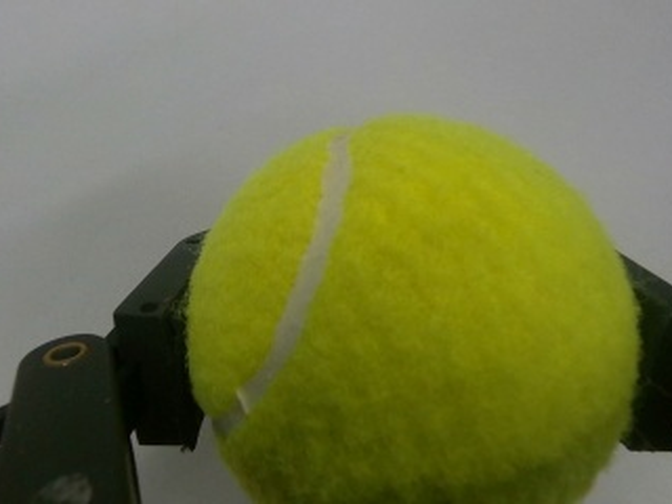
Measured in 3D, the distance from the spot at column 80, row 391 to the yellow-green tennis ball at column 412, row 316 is forty-four millimetres.
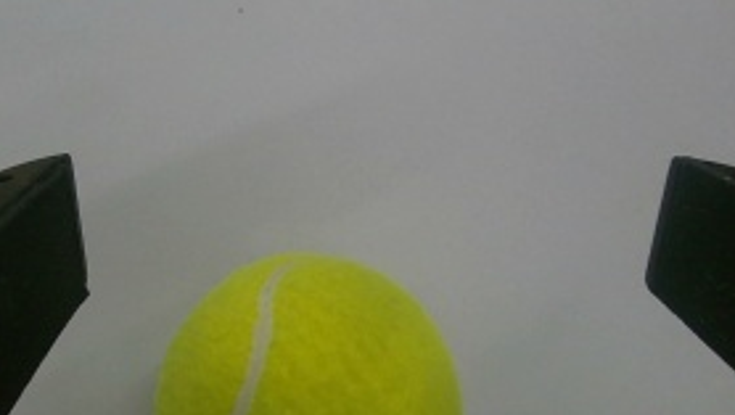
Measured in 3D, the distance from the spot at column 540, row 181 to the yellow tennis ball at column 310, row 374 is one hundred forty-four millimetres.
